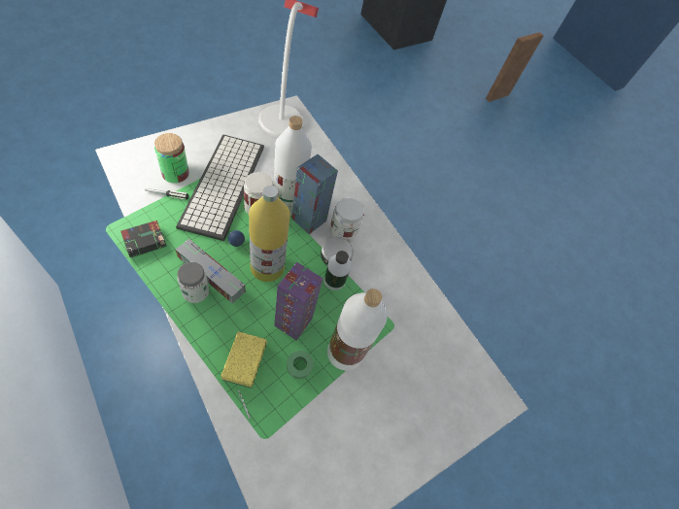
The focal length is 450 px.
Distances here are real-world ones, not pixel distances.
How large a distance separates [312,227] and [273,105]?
0.494m

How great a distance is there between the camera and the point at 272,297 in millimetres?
1113

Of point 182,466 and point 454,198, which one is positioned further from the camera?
point 454,198

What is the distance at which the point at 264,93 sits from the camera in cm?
237.9

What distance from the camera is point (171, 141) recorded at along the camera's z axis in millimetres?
1156

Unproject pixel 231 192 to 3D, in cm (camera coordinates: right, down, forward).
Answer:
(-30.1, -17.2, 123.7)

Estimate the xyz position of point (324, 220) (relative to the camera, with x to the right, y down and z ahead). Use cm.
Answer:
(-4.1, -9.6, 124.1)

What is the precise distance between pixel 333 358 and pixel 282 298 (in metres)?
0.205

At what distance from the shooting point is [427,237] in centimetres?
205.3

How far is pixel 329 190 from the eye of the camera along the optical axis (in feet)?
3.687

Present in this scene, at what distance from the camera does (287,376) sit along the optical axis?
1019mm

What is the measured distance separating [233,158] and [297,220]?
282mm

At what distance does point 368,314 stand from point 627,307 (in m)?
1.730

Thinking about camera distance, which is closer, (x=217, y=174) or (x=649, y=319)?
(x=217, y=174)

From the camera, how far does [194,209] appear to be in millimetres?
1194

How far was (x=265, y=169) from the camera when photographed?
4.333 feet
